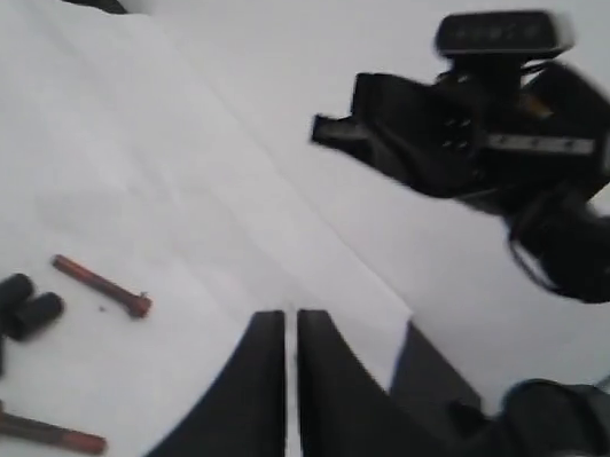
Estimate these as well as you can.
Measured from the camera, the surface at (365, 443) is 7.2 centimeters away.
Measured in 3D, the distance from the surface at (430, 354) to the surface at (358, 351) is 18.7 centimeters.
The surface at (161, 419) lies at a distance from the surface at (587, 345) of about 59.9 centimeters.
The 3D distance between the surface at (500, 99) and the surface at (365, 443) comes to 29.6 centimeters.
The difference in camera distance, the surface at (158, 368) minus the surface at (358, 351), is -28.1 centimeters.
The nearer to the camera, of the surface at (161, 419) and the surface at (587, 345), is the surface at (161, 419).
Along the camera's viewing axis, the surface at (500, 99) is 32.9 centimeters out.
